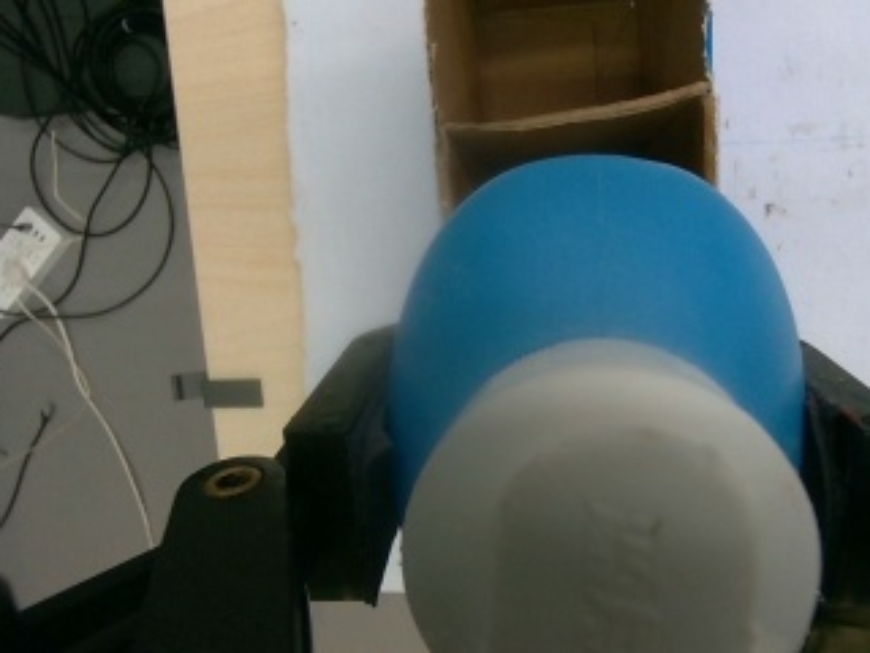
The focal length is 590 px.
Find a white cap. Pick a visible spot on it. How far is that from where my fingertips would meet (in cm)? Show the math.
Where the fingertips would meet: pixel (567, 366), depth ≈ 11.4 cm
White cap: pixel (610, 526), depth ≈ 5.4 cm
Forward = object depth - fingertip depth = 5.4 - 11.4 = -6.0 cm
Right of the fingertips ≈ -0.1 cm
Down from the fingertips ≈ 1.1 cm
Total distance = sqrt(forward^2 + right^2 + down^2) = sqrt((-6.0)^2 + (-0.1)^2 + 1.1^2) = 6.1 cm
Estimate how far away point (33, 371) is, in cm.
117.2
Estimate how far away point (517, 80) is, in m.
0.36
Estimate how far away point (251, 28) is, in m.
0.39
